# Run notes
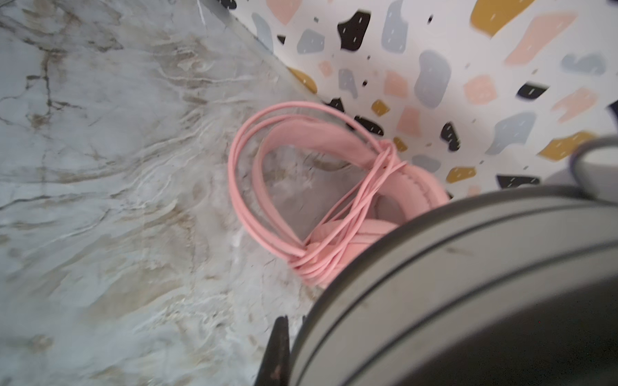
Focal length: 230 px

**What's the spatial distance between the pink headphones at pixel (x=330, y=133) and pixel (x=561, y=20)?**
0.196 m.

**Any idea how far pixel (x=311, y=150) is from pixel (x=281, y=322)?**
0.225 m.

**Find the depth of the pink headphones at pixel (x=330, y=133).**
0.267 m.

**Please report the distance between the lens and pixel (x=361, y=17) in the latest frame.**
0.248 m.

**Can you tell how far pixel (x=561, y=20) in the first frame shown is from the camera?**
0.193 m.

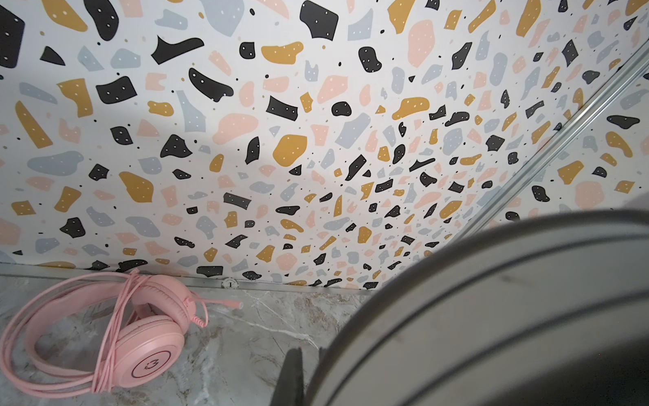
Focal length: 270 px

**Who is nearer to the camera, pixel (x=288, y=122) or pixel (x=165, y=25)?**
Pixel (x=165, y=25).

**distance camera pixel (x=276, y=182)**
0.523 m.

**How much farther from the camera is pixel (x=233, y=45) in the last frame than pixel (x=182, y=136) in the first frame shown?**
0.137 m.

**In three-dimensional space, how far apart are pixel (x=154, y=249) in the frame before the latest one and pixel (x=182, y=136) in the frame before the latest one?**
0.103 m.

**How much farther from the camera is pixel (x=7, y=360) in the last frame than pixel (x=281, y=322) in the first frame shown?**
0.249 m.

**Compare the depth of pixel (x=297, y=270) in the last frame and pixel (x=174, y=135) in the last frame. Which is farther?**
Pixel (x=297, y=270) in the last frame.

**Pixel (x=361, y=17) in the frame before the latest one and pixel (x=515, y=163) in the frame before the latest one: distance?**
0.240 m.

